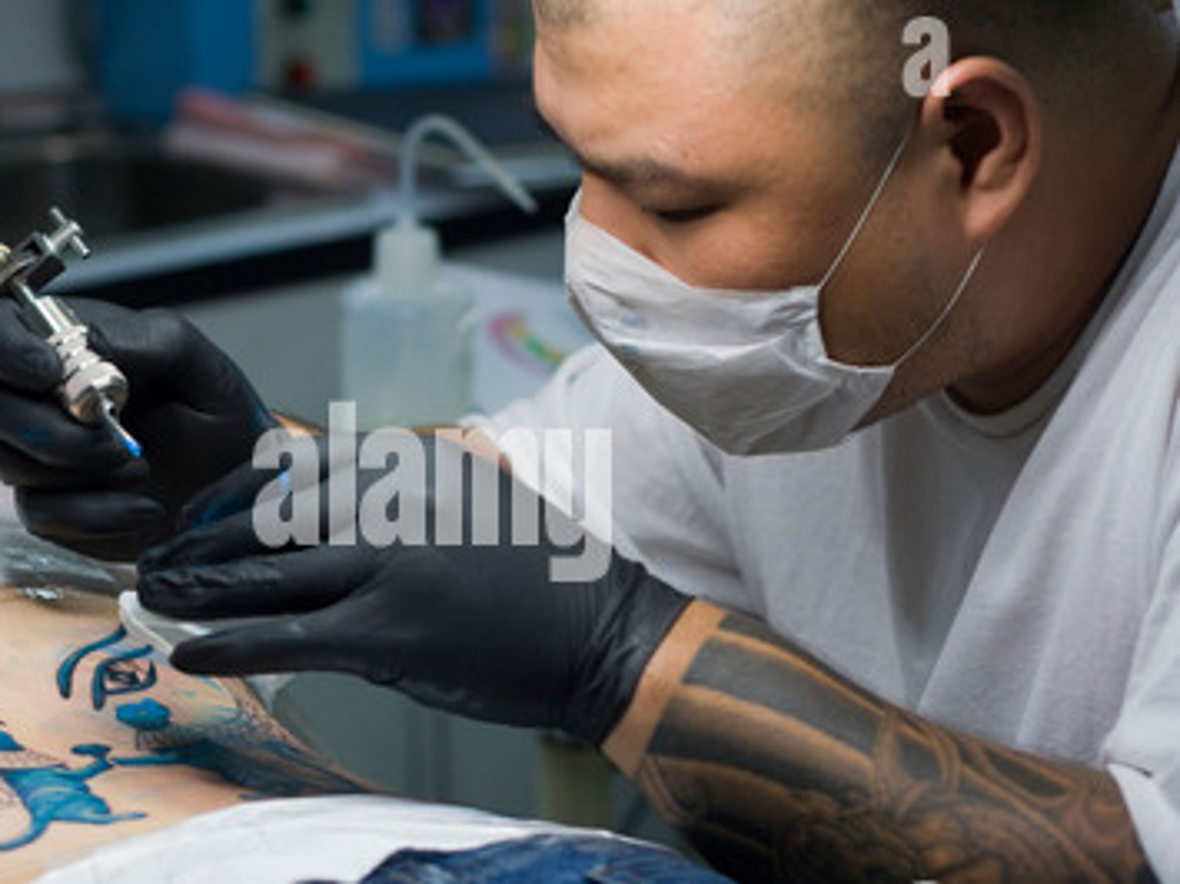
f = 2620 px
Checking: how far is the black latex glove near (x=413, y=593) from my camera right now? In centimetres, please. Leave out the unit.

98.7

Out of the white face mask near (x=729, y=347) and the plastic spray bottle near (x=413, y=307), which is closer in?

white face mask

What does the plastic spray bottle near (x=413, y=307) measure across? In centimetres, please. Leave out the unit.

7.6

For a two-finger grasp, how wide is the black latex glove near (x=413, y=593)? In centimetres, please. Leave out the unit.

9.3

